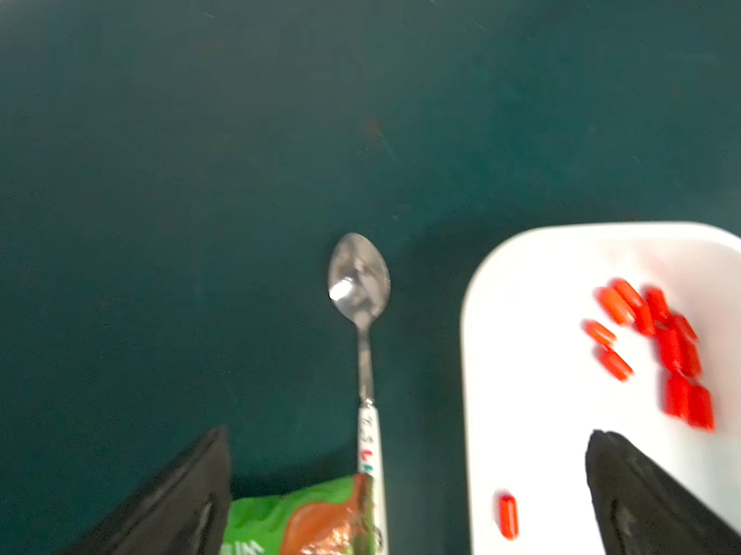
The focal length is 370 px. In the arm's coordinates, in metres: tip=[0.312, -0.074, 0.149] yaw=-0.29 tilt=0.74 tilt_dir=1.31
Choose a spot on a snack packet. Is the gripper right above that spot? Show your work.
Snack packet: pixel (296, 538)
Spot straight below the gripper: (422, 398)
Error right in the picture ≈ -0.061 m
Error up in the picture ≈ -0.057 m
Picture right, in the arm's axes = (cos(yaw), sin(yaw)) = (cos(-0.29), sin(-0.29)) = (0.958, -0.286)
Picture up, in the arm's axes = (-sin(yaw), cos(yaw)) = (0.286, 0.958)
Move = error right × picture right + error up × picture up = -0.061 × (0.958, -0.286) + (-0.057) × (0.286, 0.958) = (-0.075, -0.037) m
Goal = tip + move = (0.312, -0.074) + (-0.075, -0.037) = (0.237, -0.111) m
Distance to move = √((-0.075)² + (-0.037)²) = 0.084 m
Lined up (within 0.02 m)? 0.084 ≥ 0.02, so no
